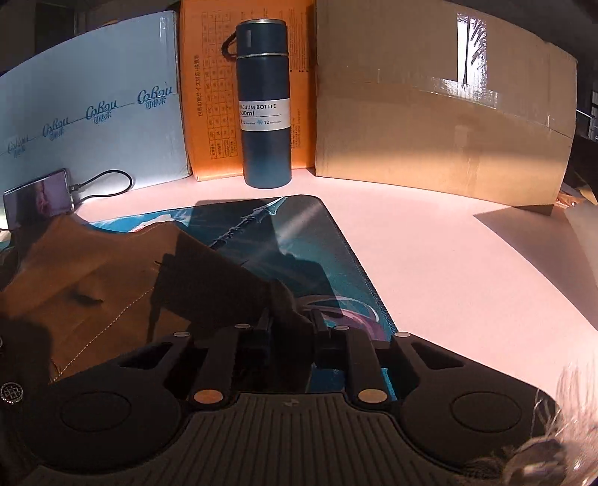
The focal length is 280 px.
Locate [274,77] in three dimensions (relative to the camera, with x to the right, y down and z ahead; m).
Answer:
(-0.017, -0.199, 0.280)

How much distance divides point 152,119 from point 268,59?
0.637ft

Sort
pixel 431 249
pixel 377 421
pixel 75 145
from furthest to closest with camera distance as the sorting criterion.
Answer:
pixel 75 145, pixel 431 249, pixel 377 421

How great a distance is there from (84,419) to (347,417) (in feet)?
0.18

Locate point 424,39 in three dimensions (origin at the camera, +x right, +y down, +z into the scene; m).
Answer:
(0.163, -0.255, 0.237)

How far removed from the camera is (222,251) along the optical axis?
0.795 ft

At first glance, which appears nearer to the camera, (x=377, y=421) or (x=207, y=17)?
(x=377, y=421)

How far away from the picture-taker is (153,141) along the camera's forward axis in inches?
14.13

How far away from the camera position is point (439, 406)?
0.05m

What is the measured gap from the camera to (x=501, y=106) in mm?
249

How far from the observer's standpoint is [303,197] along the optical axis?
0.34m

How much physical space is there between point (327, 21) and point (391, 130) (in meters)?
0.16

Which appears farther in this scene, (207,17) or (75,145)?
(75,145)

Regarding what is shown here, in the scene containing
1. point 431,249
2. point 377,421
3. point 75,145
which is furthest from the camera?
point 75,145

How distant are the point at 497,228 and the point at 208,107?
41.6 cm

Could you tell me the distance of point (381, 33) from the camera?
9.75 inches

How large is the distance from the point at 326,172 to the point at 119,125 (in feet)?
1.03

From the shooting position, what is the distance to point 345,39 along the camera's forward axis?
264 mm

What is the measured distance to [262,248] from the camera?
24.5cm

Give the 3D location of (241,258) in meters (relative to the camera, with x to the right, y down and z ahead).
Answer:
(-0.040, 0.008, 0.232)

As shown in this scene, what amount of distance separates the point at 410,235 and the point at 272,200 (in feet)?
0.53

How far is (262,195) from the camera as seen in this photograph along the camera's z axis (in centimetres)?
34.8

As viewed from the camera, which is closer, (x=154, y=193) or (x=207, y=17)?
(x=207, y=17)
